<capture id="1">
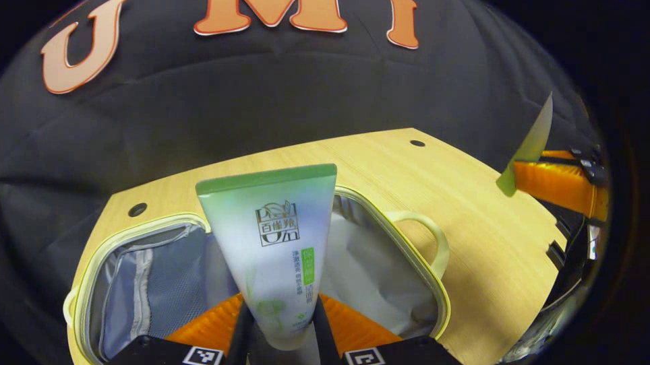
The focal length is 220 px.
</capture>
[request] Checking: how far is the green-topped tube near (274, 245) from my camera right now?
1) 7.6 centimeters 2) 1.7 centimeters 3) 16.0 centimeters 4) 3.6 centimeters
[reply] 1) 7.6 centimeters
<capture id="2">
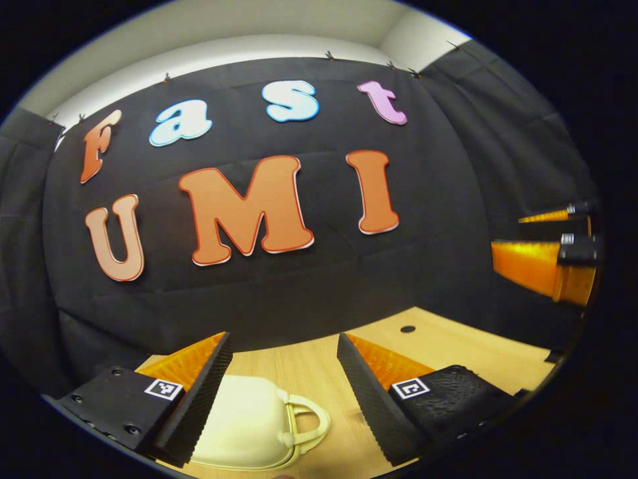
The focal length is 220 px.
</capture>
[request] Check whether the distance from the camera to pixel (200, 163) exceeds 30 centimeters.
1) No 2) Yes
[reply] 2) Yes
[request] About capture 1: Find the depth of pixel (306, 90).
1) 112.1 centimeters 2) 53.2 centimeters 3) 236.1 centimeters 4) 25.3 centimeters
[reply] 2) 53.2 centimeters
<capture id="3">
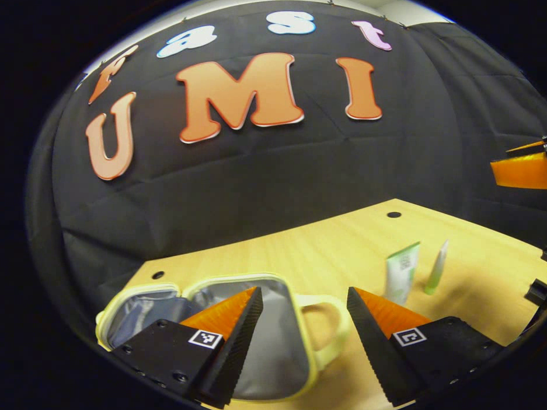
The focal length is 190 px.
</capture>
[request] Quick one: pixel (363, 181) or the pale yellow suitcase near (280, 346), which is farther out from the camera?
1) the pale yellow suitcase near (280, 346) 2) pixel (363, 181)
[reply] 2) pixel (363, 181)
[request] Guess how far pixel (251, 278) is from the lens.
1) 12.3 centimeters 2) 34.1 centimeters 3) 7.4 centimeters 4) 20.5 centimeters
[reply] 2) 34.1 centimeters
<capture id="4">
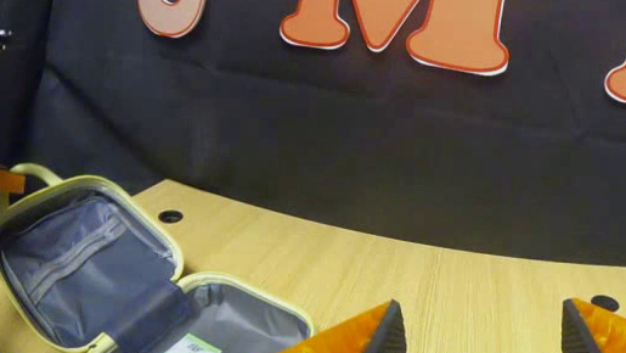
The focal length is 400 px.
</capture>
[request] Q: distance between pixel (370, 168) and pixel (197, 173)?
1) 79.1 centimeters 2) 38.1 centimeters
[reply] 2) 38.1 centimeters
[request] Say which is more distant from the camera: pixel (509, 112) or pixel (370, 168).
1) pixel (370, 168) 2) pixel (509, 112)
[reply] 1) pixel (370, 168)
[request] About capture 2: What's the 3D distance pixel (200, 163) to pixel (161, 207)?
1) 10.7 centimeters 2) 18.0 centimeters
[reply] 2) 18.0 centimeters
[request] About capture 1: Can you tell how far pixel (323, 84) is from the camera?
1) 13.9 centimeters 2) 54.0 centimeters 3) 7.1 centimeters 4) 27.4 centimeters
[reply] 2) 54.0 centimeters
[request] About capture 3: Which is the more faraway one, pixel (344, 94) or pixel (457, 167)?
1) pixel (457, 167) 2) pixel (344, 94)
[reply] 1) pixel (457, 167)
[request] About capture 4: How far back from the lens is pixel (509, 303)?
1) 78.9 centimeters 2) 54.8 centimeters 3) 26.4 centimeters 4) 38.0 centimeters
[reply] 2) 54.8 centimeters
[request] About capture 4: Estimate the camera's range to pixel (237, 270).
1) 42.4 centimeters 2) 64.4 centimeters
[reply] 2) 64.4 centimeters
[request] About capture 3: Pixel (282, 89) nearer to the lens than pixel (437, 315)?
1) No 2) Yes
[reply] 1) No
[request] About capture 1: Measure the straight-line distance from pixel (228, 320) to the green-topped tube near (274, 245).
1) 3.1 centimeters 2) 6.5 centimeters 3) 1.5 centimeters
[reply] 2) 6.5 centimeters
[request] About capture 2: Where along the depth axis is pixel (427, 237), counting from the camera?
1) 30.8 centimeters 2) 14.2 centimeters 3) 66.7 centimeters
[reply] 3) 66.7 centimeters
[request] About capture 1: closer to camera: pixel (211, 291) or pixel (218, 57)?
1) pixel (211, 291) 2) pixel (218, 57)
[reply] 1) pixel (211, 291)
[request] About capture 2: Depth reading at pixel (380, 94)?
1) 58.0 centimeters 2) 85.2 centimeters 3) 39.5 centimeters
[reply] 1) 58.0 centimeters
